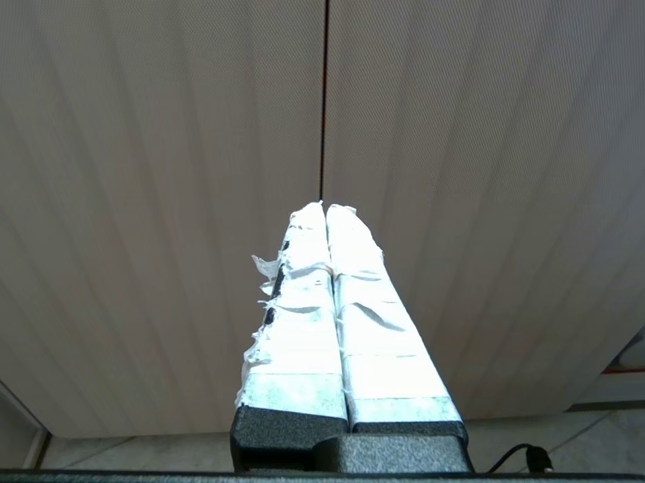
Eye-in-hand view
Compute the depth of the point at (x=141, y=398) in camera coordinates. Measure in cm.
Approximately 61.1 cm.
Tell me how far it is between the point at (x=42, y=222) and the point at (x=566, y=196). Measure in cm.
Approximately 47.8 cm.
dist the point at (x=48, y=51) to the point at (x=87, y=28) in cm?
Approximately 3.4 cm.
Distance from camera: which is greater, the point at (x=42, y=222) or the point at (x=87, y=28)?
The point at (x=42, y=222).
Camera-wise, the point at (x=564, y=384) or the point at (x=233, y=204), which is closer?
The point at (x=233, y=204).
distance from camera to the point at (x=48, y=51) in cm?
Approximately 28.6 cm.
